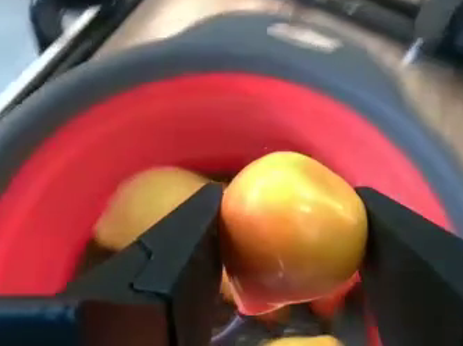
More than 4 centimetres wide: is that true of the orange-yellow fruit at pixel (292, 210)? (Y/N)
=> N
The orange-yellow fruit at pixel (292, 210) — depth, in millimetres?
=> 85
